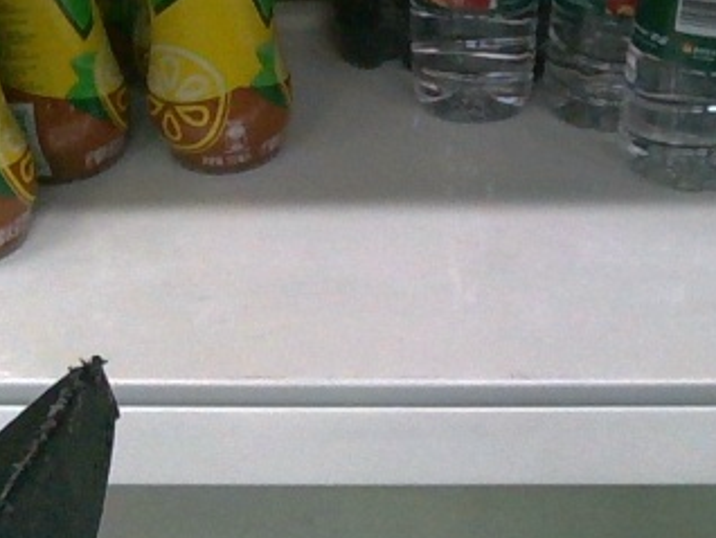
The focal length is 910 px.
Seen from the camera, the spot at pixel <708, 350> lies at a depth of 31.4 centimetres.
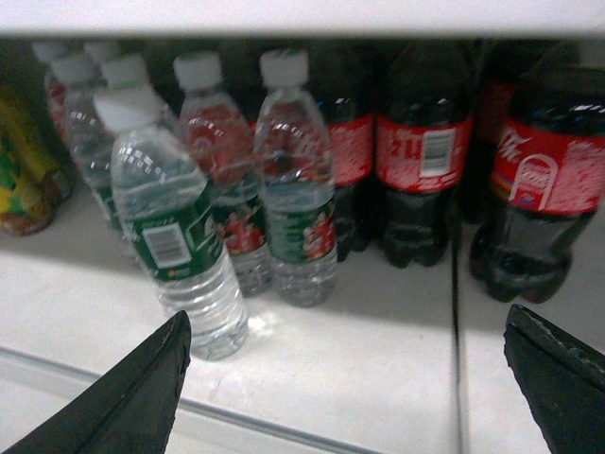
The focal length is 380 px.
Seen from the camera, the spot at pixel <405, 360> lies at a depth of 31.5 centimetres.
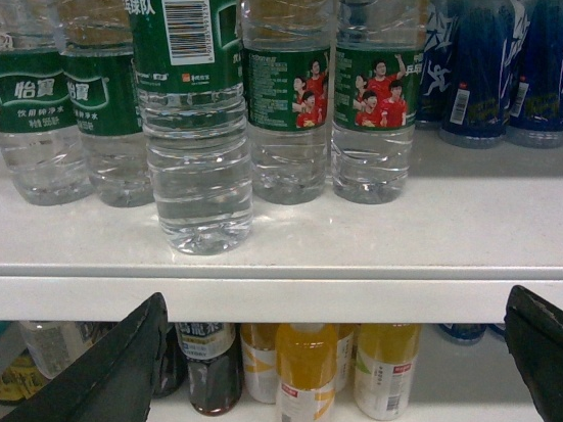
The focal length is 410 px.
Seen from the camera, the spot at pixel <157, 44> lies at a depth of 20.2 centimetres.
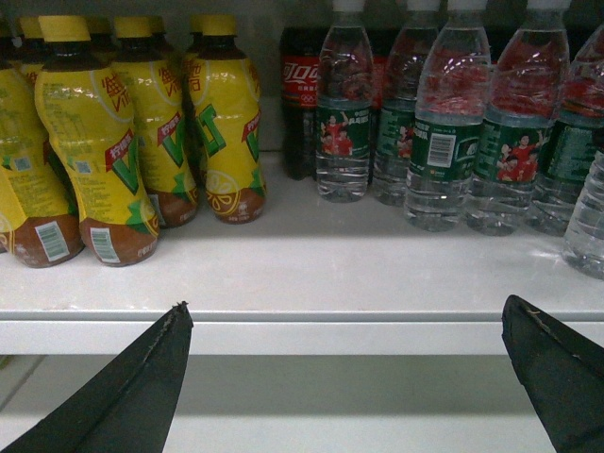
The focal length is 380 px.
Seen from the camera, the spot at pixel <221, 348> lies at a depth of 30.0 centimetres.
